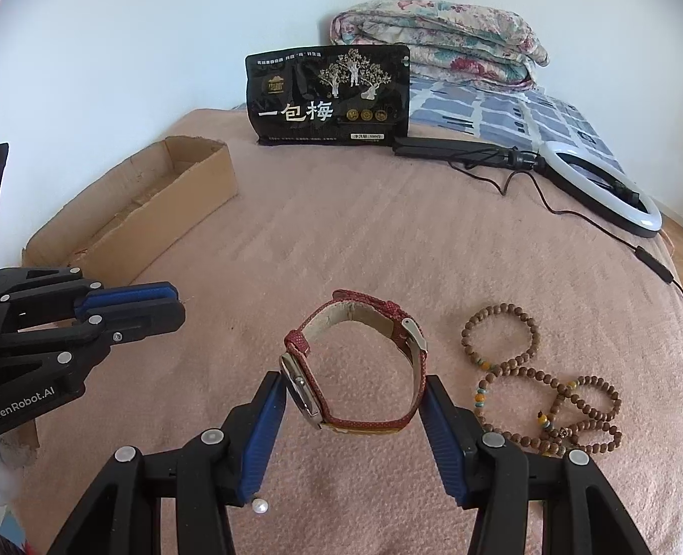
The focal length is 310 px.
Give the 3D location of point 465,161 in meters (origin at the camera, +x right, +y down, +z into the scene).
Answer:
(0.168, -0.162, 0.380)

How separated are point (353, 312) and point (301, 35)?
109.9cm

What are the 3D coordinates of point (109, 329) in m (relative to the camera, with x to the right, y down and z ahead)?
(-0.106, 0.021, 0.109)

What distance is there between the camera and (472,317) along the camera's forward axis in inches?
8.06

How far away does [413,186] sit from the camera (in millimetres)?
338

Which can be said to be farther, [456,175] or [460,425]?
[456,175]

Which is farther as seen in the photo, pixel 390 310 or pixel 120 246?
pixel 120 246

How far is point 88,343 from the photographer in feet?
0.306

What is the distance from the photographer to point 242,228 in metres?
0.296

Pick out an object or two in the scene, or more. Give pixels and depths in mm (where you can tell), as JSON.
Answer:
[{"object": "ring light", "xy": [602, 188]}, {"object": "loose white pearl", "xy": [260, 507], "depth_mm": 129}, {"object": "black snack bag", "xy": [329, 98], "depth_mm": 387}, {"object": "red-strap watch", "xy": [357, 366], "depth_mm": 191}]

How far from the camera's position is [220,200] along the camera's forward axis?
12.78 inches

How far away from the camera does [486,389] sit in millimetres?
168

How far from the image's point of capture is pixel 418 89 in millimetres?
739

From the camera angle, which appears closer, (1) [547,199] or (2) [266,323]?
(2) [266,323]

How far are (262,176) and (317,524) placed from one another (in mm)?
368

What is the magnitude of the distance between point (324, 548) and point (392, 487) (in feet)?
0.171

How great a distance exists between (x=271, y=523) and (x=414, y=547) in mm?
79

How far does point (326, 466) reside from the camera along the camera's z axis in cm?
14.9
